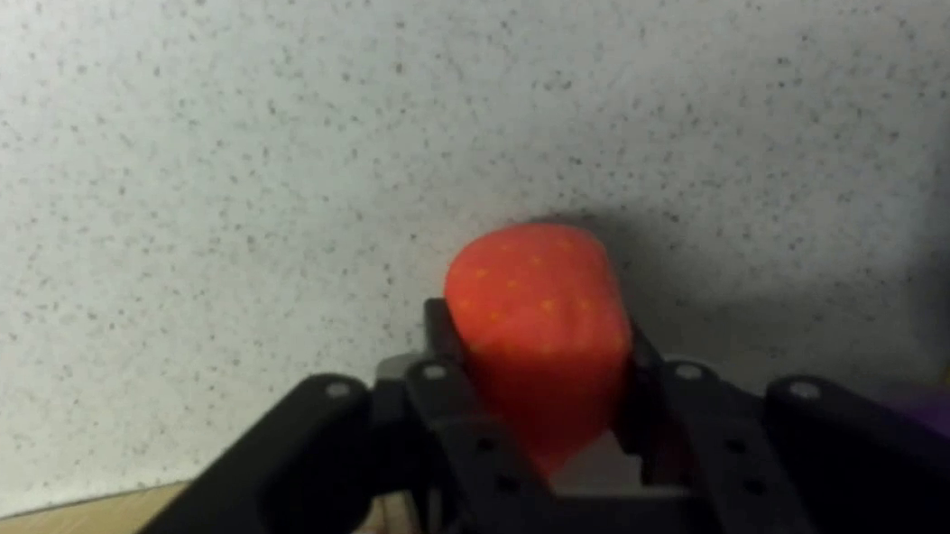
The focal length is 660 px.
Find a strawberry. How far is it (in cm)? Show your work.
Location: (536, 294)
Opposite edges: (507, 227), (587, 444)
Apparent size = sqrt((587 - 507)**2 + (444 - 227)**2) = 231 px
Physical size ~ 5.4 cm
Depth = focal length * physical size / apparent size = 660 * 5.4 / 231 = 15.4 cm
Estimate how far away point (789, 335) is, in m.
0.18
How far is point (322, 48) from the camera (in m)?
0.17
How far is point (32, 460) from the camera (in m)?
0.22
